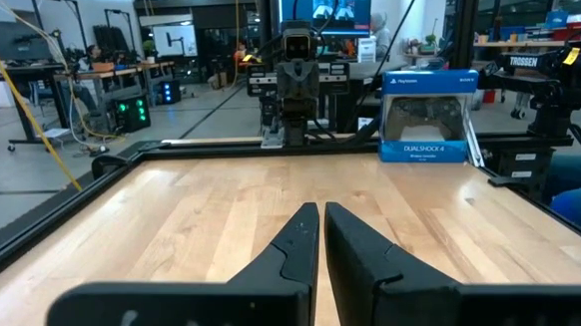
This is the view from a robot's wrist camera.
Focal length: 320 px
What's the camera depth reading for the spot at pixel x=161, y=126? A rough figure will do.

4.7 m

What's the camera depth reading for the spot at pixel x=13, y=196? A rough figure will do.

2.6 m

What's the camera depth reading for the spot at pixel x=30, y=272? A rough figure will do.

0.4 m

